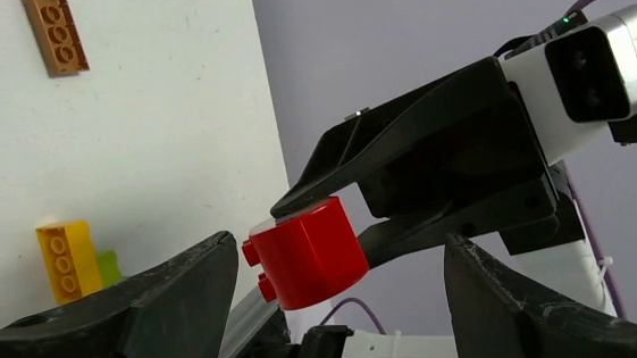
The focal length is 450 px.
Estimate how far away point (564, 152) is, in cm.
22.4
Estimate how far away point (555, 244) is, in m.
0.340
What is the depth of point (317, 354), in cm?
55.6
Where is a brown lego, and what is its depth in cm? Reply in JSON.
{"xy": [49, 13], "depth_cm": 36.7}
